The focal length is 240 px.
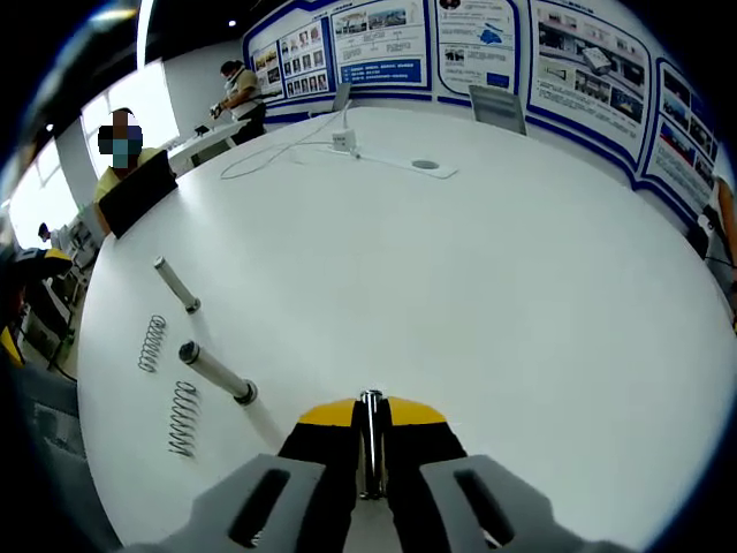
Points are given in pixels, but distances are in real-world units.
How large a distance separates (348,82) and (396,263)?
2809mm

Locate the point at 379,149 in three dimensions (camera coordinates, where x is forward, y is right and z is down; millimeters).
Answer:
(398, 12, -252)

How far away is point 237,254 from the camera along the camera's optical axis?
21.7 cm

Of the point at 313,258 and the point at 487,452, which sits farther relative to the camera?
the point at 313,258

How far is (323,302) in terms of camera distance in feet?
0.558

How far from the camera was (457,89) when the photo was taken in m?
1.390

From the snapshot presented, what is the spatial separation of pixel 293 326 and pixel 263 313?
2.9 cm

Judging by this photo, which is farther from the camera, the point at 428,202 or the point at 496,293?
the point at 428,202

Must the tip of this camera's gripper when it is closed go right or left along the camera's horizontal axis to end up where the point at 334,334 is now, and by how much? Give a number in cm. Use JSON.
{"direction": "left", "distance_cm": 2.8}

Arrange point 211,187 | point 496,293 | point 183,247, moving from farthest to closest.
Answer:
point 211,187, point 183,247, point 496,293

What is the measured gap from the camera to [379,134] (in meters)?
0.484

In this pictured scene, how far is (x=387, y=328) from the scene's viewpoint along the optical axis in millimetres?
153

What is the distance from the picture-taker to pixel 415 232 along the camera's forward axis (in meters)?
0.217

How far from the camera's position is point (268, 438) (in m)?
0.107

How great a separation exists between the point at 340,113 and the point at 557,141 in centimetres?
155.7

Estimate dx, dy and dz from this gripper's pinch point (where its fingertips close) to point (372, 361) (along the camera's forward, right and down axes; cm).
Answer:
(1.3, -0.4, -1.7)

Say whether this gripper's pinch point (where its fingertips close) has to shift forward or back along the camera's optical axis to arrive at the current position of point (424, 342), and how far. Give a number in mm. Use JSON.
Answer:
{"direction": "forward", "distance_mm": 19}

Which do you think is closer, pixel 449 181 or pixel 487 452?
pixel 487 452

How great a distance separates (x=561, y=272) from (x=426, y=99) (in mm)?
2195

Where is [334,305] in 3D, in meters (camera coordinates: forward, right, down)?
(0.167, -0.027, 0.014)

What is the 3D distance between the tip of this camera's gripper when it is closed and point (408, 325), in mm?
49

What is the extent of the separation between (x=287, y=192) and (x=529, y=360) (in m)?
0.325

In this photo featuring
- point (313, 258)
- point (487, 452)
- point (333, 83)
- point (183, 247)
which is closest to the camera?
point (487, 452)

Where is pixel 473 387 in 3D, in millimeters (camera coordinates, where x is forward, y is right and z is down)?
(121, 58, 58)

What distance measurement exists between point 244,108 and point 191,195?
2.093 metres

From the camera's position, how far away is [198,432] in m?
0.104

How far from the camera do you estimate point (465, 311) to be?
0.156 meters
